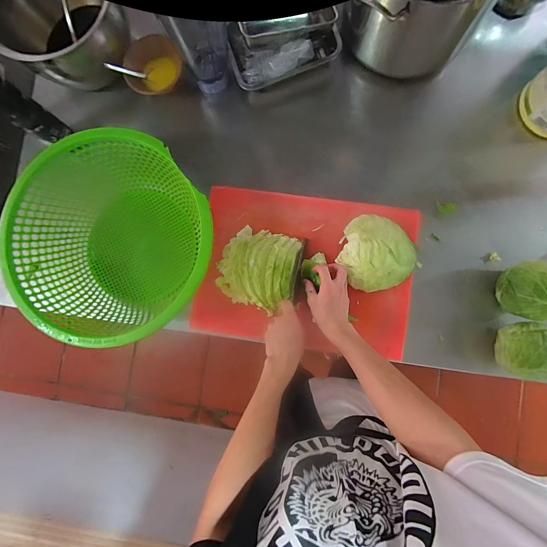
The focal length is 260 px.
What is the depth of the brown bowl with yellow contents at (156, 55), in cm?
65.4
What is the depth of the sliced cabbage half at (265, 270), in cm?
58.7
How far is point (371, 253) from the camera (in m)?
0.51
